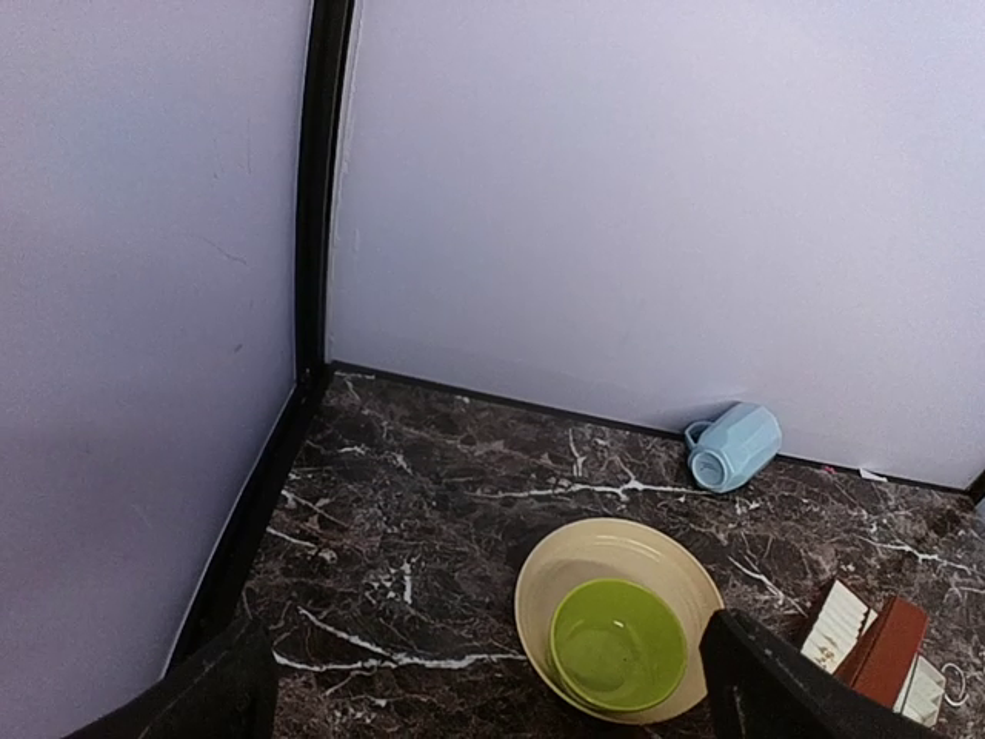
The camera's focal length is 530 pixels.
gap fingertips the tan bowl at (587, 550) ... 0.40 m.
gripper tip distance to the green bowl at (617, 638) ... 0.35 m.
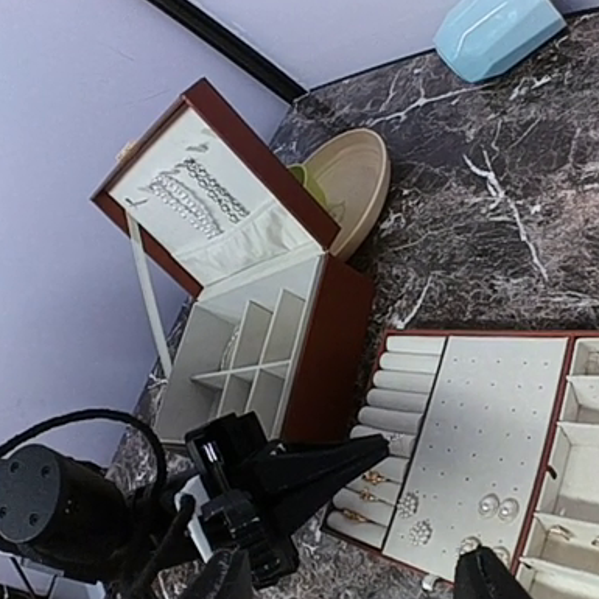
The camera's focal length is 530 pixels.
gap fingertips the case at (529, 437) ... 0.20 m.
